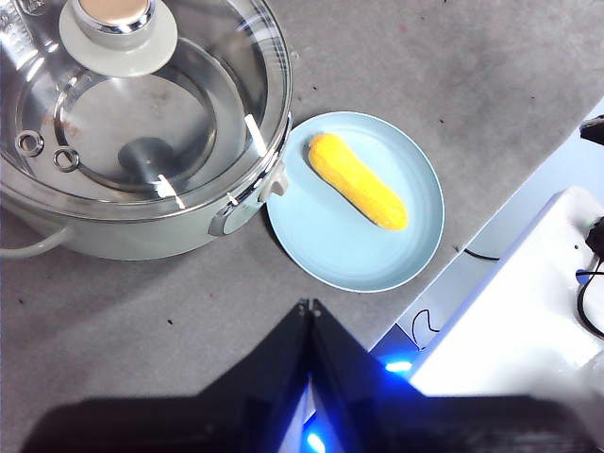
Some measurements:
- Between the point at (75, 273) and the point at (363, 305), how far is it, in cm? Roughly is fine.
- 27 cm.
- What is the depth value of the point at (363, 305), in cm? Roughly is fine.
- 44 cm.
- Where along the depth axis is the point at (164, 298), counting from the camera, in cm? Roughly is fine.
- 40 cm.
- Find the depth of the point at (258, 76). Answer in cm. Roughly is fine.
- 36 cm.
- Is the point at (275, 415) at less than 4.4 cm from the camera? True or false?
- False.
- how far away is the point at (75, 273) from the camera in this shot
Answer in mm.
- 386 mm.
